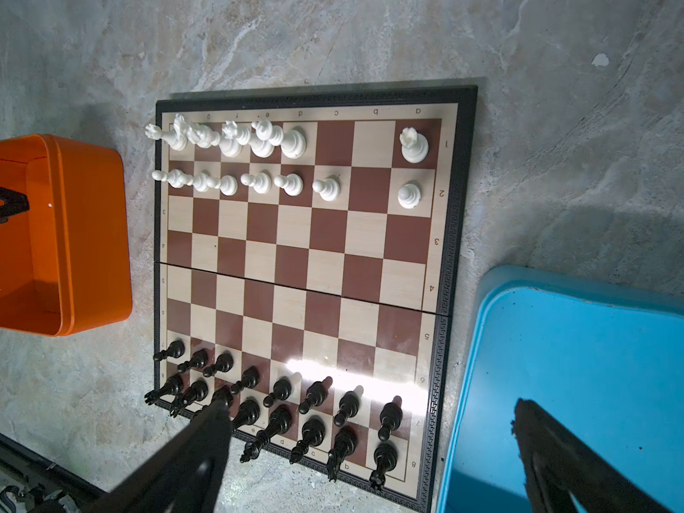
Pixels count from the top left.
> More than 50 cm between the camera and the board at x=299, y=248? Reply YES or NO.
NO
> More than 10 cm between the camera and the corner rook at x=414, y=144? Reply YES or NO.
YES
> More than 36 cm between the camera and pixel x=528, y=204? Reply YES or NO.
NO
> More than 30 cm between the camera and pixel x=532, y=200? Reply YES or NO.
NO
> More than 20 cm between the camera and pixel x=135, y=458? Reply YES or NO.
YES
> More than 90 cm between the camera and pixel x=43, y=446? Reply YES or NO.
NO
